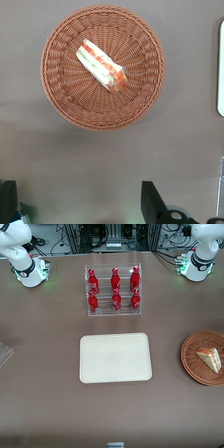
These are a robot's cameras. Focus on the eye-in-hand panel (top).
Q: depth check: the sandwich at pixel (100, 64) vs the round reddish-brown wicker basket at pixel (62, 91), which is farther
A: The round reddish-brown wicker basket
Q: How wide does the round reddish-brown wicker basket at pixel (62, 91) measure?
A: 291 millimetres
